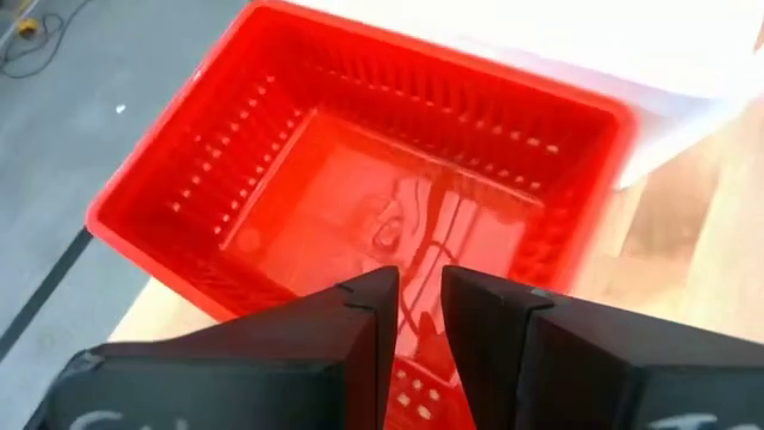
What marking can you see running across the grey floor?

A dark stripe

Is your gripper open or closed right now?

Your gripper is slightly open, with a narrow gap between the fingers.

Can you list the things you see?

Red plastic basket, black gripper fingers, wooden surface, white object, grey floor, cable

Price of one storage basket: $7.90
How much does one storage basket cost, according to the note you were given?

$7.90

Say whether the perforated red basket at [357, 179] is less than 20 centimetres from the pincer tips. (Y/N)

N

